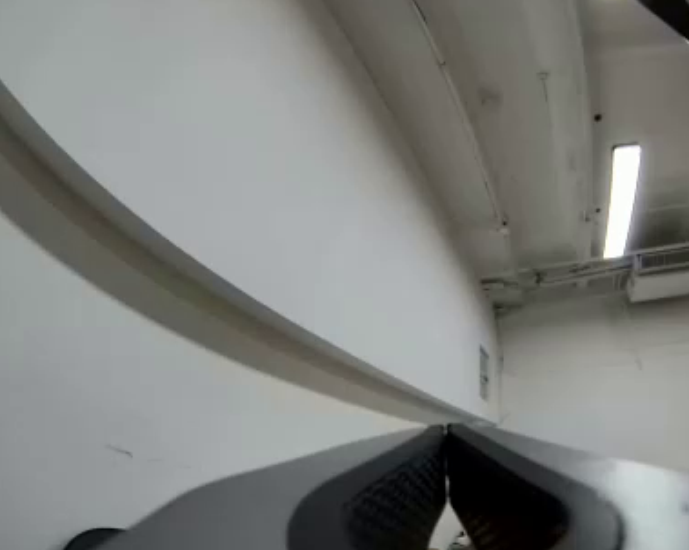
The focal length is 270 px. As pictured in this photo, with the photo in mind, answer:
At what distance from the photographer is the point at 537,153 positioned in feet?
5.806

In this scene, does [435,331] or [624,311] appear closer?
[435,331]

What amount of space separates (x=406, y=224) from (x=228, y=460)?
148.1cm

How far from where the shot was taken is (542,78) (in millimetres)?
1340

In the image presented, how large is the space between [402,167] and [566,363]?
3.043 metres

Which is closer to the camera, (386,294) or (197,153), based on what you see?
(197,153)

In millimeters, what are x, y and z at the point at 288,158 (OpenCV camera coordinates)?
(-219, -422, 1012)

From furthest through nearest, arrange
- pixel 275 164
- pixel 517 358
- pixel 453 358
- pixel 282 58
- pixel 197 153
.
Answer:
pixel 517 358 → pixel 453 358 → pixel 282 58 → pixel 275 164 → pixel 197 153

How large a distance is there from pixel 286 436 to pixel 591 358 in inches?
137.35

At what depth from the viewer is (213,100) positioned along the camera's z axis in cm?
80.1

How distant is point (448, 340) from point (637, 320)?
287.3 centimetres

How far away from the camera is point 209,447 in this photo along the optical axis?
2.418ft

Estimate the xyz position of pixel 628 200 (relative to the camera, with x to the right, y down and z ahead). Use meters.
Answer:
(2.008, -0.625, 1.274)

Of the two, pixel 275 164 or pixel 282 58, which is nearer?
pixel 275 164

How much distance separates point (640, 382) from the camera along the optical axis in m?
1.780

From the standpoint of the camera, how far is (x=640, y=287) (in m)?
1.904

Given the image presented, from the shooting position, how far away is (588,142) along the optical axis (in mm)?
1383

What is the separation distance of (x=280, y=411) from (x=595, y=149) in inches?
114.43

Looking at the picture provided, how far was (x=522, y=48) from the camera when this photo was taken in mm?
1253

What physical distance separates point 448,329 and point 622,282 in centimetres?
278.8

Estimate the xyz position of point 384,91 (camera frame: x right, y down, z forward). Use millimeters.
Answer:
(196, -1236, 1673)

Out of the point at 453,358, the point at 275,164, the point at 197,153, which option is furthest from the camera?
the point at 453,358

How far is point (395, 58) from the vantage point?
1481 mm
